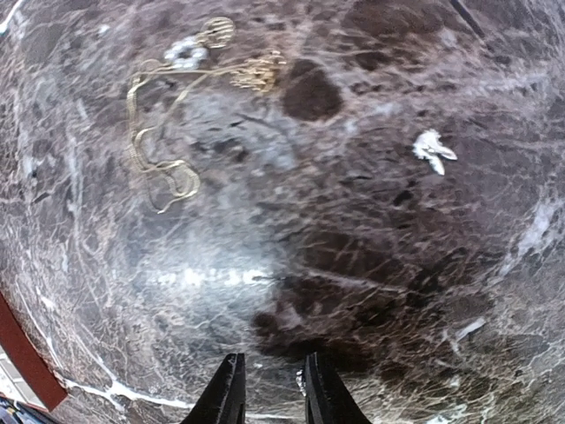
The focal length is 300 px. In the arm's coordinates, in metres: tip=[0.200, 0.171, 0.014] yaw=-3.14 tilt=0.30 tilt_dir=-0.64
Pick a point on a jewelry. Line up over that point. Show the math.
Jewelry: pixel (256, 74)
Going straight down, the gripper lands at: (279, 354)
Error right in the picture ≈ -0.006 m
Error up in the picture ≈ 0.090 m
Picture right, in the arm's axes = (cos(yaw), sin(yaw)) = (cos(-3.14), sin(-3.14)) = (-1.000, -0.002)
Picture up, in the arm's axes = (-sin(yaw), cos(yaw)) = (0.002, -1.000)
Move = error right × picture right + error up × picture up = -0.006 × (-1.000, -0.002) + 0.090 × (0.002, -1.000) = (0.006, -0.090) m
Goal = tip + move = (0.200, 0.171) + (0.006, -0.090) = (0.206, 0.081) m
Distance to move = √(0.006² + (-0.090)²) = 0.090 m
Lined up before moving (within 0.02 m)? 0.090 ≥ 0.02, so no
